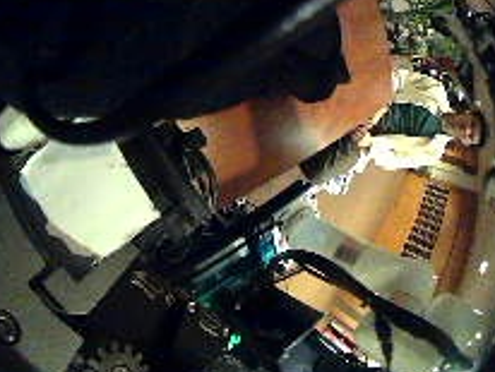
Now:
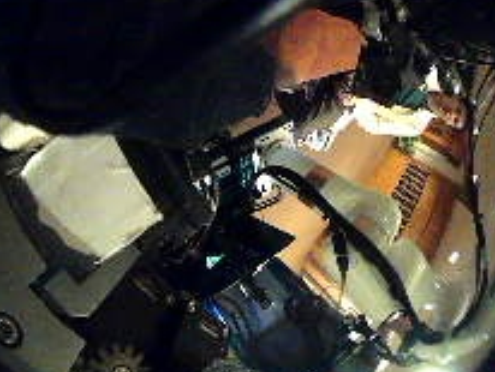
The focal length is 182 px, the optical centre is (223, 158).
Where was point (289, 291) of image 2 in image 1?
[318, 354]
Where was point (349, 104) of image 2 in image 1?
[365, 144]
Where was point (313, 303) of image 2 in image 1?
[345, 362]
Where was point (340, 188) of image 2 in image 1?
[373, 263]
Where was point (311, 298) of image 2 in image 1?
[342, 357]
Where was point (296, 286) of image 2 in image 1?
[326, 346]
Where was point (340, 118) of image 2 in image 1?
[357, 162]
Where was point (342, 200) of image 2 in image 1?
[375, 275]
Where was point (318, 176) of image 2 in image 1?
[348, 250]
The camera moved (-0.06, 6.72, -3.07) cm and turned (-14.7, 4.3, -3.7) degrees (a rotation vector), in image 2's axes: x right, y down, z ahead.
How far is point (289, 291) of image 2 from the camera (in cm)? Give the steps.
Match in image 1: (318, 354)
Lens distortion: too large to triangulate
Depth by eye ≈ 63.4 cm
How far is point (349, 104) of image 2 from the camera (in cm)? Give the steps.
Match in image 1: (365, 144)
Lens distortion: too large to triangulate
Depth by eye ≈ 82.0 cm
